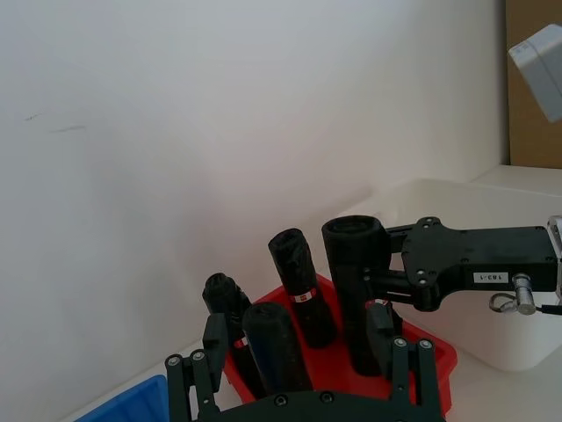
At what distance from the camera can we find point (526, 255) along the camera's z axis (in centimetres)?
22.3

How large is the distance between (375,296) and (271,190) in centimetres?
32.6

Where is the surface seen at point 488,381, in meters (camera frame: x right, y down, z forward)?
(0.210, 0.179, 0.349)

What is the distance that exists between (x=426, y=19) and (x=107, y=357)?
0.781 meters

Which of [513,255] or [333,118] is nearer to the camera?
[513,255]

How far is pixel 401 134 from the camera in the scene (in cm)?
67.2

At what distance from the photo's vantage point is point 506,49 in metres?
0.757

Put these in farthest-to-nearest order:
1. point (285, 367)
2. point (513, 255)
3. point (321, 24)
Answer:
point (321, 24) → point (285, 367) → point (513, 255)

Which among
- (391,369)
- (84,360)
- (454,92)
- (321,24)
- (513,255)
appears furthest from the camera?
(454,92)

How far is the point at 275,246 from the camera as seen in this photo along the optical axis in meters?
0.400

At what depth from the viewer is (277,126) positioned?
544mm

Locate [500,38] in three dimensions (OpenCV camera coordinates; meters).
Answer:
(0.482, -0.372, 0.759)

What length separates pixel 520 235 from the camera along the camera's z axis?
0.792ft

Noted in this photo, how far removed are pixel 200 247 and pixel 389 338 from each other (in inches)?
15.63

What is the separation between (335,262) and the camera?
291 millimetres

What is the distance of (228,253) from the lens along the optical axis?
1.778 ft

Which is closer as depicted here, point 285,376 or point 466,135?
point 285,376

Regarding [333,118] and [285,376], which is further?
[333,118]

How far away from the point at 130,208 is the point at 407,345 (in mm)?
405

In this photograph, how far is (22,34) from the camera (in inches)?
14.76

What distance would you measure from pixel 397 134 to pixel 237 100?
33.0 cm

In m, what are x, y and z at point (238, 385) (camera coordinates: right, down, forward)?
(-0.045, 0.181, 0.348)

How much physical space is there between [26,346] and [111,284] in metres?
0.117
